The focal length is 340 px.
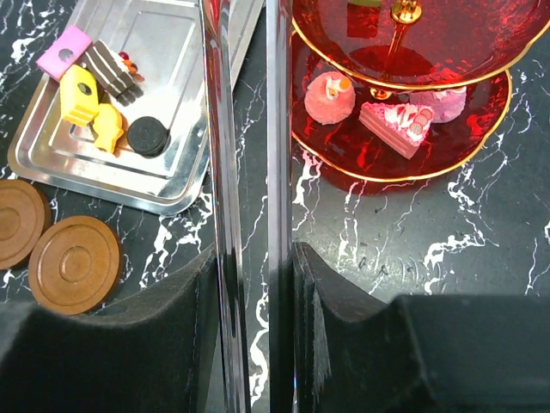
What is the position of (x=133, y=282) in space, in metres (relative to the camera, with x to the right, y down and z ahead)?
(-0.155, 0.080, 0.368)

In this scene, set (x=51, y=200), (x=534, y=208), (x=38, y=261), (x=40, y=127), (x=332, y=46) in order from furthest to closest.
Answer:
(x=40, y=127), (x=51, y=200), (x=38, y=261), (x=534, y=208), (x=332, y=46)

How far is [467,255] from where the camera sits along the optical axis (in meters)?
0.334

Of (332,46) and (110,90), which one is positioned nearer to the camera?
(332,46)

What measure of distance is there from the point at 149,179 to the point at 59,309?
0.169 meters

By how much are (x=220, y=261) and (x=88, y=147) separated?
1.223 ft

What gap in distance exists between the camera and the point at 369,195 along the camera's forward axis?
0.360 meters

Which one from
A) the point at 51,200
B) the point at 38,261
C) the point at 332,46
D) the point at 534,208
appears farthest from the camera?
the point at 51,200

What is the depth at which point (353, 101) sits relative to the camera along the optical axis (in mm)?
366

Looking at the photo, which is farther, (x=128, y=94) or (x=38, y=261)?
(x=128, y=94)

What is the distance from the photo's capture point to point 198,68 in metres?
0.424

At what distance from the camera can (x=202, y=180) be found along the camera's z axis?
378 mm

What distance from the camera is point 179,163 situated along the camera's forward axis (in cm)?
39.6

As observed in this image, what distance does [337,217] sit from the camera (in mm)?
359

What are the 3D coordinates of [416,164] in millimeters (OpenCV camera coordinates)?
(150, -48, 358)

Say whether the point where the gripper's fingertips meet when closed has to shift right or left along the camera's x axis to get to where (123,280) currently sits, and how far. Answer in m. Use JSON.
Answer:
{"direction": "left", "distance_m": 0.160}

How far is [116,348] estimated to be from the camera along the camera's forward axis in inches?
1.87

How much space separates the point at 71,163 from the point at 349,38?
1.151 ft

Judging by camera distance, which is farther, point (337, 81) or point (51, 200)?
point (51, 200)

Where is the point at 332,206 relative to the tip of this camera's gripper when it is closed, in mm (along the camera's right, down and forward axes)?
(68, -20, 212)

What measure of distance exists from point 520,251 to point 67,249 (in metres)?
0.479

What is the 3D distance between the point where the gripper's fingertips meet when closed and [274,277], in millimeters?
34

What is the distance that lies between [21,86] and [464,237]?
58.1 centimetres

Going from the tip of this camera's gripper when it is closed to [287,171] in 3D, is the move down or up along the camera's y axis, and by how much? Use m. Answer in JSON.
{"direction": "up", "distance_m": 0.030}

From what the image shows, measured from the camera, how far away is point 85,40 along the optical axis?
415mm

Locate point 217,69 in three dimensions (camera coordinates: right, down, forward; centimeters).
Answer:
(-2.0, -4.8, 11.5)
